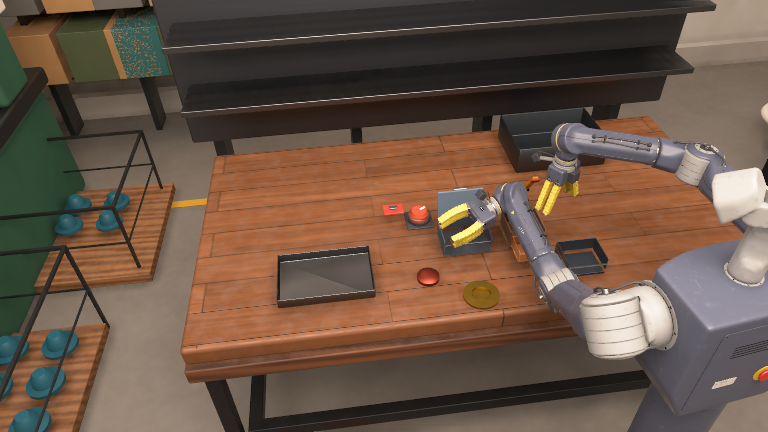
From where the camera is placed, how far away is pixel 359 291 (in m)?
1.721

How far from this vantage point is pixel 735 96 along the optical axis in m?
4.280

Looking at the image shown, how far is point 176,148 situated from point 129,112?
666 mm

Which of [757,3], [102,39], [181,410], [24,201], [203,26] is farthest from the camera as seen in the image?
[757,3]

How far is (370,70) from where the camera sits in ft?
7.576

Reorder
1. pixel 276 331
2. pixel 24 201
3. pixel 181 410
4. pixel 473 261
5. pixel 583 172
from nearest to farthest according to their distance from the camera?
pixel 276 331 → pixel 473 261 → pixel 583 172 → pixel 181 410 → pixel 24 201

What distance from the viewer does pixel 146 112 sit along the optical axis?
431.5cm

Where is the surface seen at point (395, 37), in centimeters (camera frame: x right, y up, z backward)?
(4.5, 70.5, -224.1)

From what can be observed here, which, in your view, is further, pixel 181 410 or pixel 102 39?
pixel 102 39

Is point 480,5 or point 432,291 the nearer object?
point 432,291

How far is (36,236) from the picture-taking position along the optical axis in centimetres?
298.5

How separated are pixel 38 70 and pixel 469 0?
2441 millimetres

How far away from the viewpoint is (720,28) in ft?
15.193

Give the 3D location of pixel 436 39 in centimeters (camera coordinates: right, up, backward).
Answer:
(21.0, 70.5, -226.8)

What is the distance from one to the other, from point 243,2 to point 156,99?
2.295m

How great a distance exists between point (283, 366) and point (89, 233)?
2081 mm

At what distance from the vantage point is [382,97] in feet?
7.080

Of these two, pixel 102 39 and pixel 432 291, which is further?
pixel 102 39

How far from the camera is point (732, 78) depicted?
449.4 centimetres

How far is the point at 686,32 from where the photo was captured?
4616 mm

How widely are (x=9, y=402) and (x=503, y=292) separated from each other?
2.133 metres

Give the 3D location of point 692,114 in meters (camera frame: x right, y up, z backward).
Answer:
(2.230, 0.734, -4.103)

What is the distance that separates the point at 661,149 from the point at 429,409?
1.227 m
